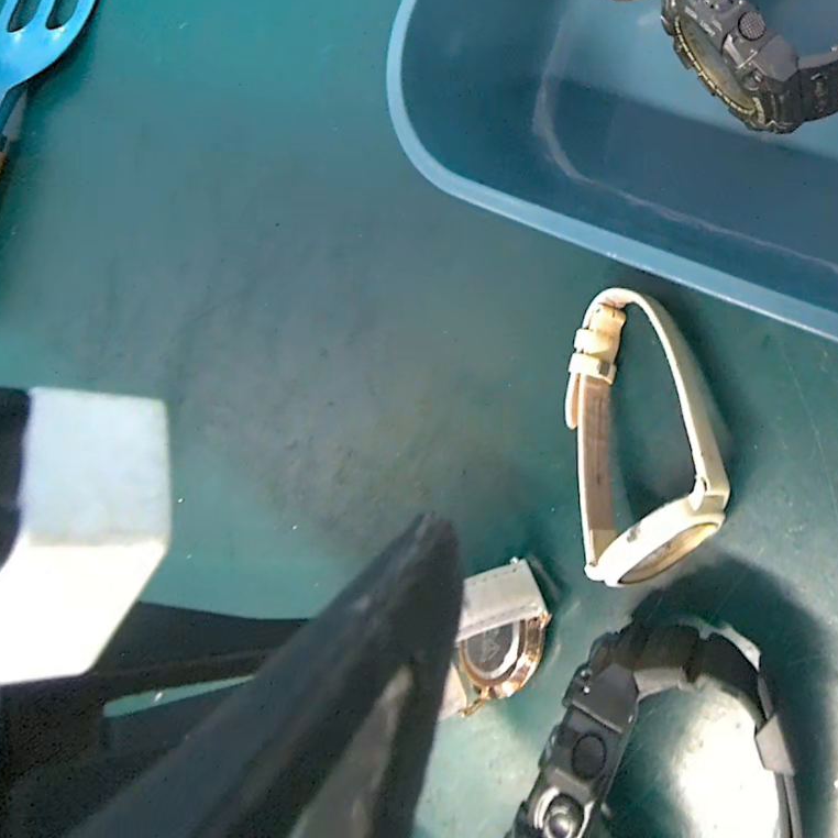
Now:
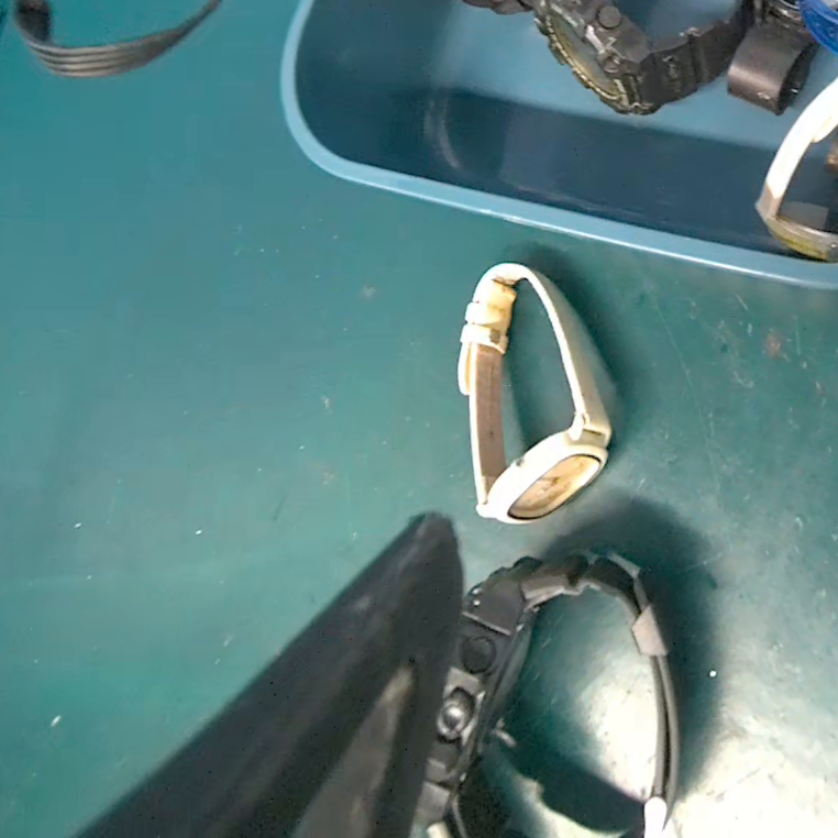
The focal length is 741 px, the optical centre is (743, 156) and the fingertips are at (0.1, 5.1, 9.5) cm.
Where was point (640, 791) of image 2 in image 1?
out of view
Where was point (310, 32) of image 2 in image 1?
[418, 18]
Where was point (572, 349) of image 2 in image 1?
[688, 391]
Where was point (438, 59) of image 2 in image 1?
[548, 45]
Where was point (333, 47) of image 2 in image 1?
[441, 34]
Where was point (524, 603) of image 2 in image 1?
[635, 693]
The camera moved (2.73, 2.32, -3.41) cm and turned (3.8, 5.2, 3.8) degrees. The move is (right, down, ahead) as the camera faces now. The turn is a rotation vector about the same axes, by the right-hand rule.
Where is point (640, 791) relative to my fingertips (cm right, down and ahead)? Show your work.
Match in image 1: out of view, so can't triangulate
Depth ~ 22.0 cm
Right of the camera ~ -3.1 cm
Down from the camera ~ 17.7 cm
From the fingertips = (right, down, depth) - fingertips = (-3.1, 17.7, 22.0) - (0.1, 5.1, 9.5) = (-3.2, 12.6, 12.5) cm
Would closing now pinch that exact spot? no
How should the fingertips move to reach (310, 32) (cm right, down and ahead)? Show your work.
Match in image 1: (418, 18)
Lens distortion: small
Without the rotation = (418, 18) rotated by (-3.8, -5.2, -3.8) degrees = (331, 88)
Disparity in y = 88 - 32 = 56 px
Pixels from centre = 88 - 156 = -68 px
Depth = (focal length * move down - pixels from centre * move ahead) / disparity = (741 * 2.32 - (-68) * (-3.41)) / 56 = (1719.12 - 231.88) / 56 = 1487.24 / 56 = 26.6 cm
Right of the camera ~ -15.6 cm
Down from the camera ~ -4.1 cm
From the fingertips = (right, down, depth) - fingertips = (-15.6, -4.1, 26.6) - (0.1, 5.1, 9.5) = (-15.7, -9.2, 17.1) cm
Would closing now pinch that exact spot? no
